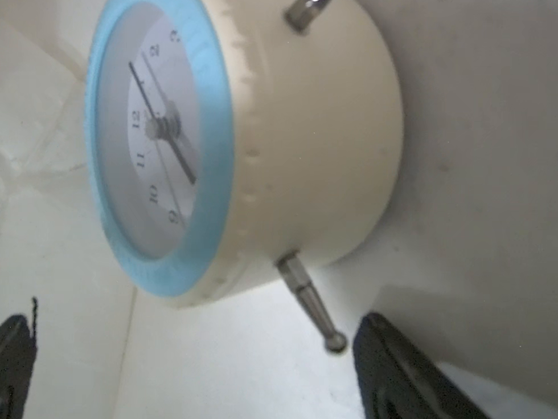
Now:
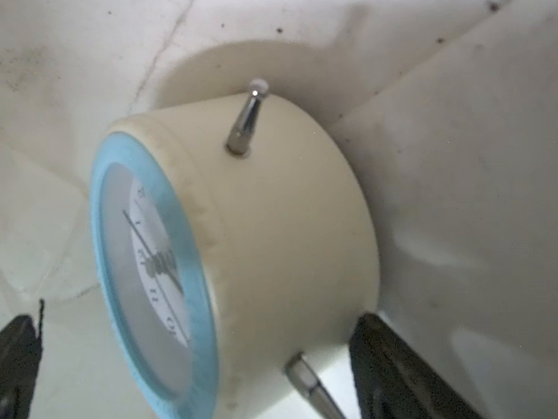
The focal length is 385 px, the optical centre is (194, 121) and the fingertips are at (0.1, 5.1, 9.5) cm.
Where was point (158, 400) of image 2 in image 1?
[131, 259]
